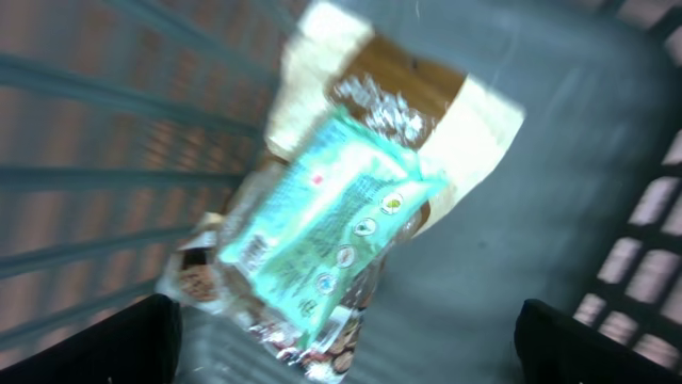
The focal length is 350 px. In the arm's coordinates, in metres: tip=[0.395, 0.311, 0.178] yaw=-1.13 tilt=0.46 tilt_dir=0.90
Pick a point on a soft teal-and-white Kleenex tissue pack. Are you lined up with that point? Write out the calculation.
Soft teal-and-white Kleenex tissue pack: at (354, 187)
Going straight down, the gripper lands at: (377, 248)
Error right in the picture ≈ -0.012 m
Error up in the picture ≈ 0.032 m
Picture right, in the arm's axes = (cos(yaw), sin(yaw)) = (cos(-1.13), sin(-1.13)) = (0.427, -0.904)
Picture up, in the arm's axes = (-sin(yaw), cos(yaw)) = (0.904, 0.427)
Move = error right · picture right + error up · picture up = -0.012 · (0.427, -0.904) + 0.032 · (0.904, 0.427) = (0.024, 0.025) m
Target = tip + move = (0.395, 0.311) + (0.024, 0.025) = (0.419, 0.336) m
Length of the move = √(0.024² + 0.025²) = 0.035 m
Lined up (within 0.02 m)? 0.035 ≥ 0.02, so no
